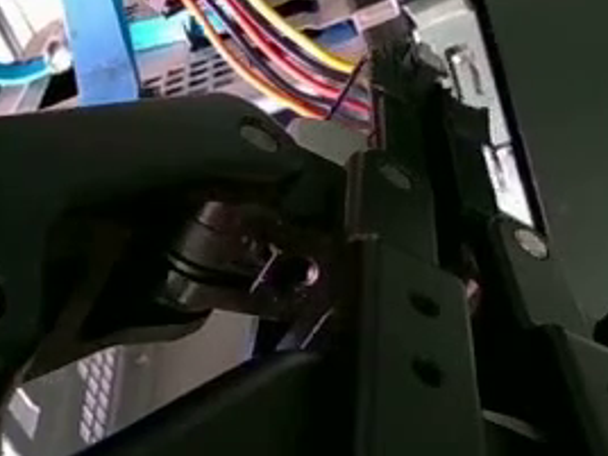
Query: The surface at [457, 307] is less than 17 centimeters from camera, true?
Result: Yes
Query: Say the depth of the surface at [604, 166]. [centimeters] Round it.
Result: About 18 centimeters.
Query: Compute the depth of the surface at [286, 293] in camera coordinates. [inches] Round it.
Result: 5 inches or so.
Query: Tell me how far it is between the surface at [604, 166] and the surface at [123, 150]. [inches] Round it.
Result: Around 5 inches, point to point.
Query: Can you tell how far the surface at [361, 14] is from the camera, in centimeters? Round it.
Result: I'd say 23 centimeters.
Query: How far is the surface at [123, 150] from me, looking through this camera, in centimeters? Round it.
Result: The camera is 10 centimeters from the surface at [123, 150].
